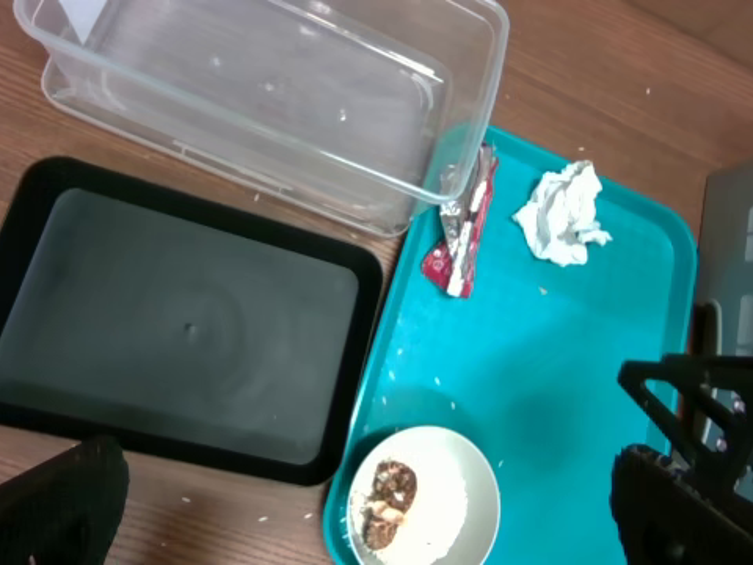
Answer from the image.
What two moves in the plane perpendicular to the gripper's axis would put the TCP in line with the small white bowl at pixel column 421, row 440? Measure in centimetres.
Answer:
Right by 4.0 centimetres, down by 21.8 centimetres
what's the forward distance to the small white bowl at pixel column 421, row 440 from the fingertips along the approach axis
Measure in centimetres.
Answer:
23.9 centimetres
